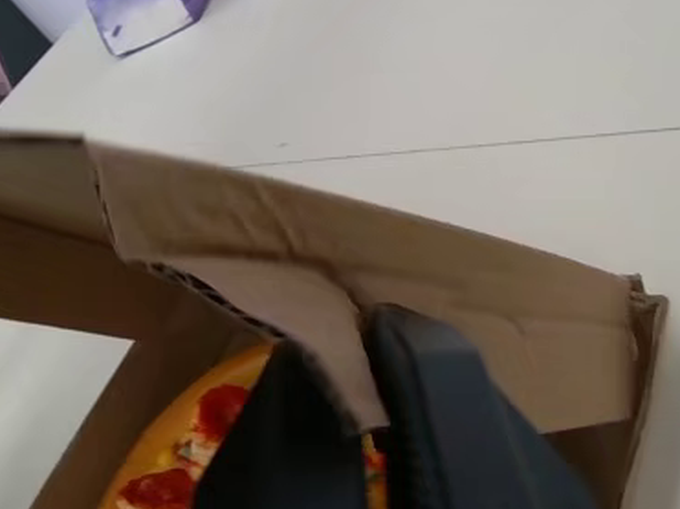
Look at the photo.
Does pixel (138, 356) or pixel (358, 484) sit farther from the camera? pixel (138, 356)
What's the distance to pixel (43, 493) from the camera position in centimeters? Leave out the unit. 26.2
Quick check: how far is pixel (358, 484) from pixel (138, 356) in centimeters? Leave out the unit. 23.1
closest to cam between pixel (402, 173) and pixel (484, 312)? pixel (484, 312)
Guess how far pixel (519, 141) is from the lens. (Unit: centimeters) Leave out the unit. 32.0
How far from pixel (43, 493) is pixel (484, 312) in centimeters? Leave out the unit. 20.9
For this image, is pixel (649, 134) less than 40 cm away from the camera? Yep.
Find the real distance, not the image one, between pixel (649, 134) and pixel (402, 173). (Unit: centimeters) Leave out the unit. 11.0
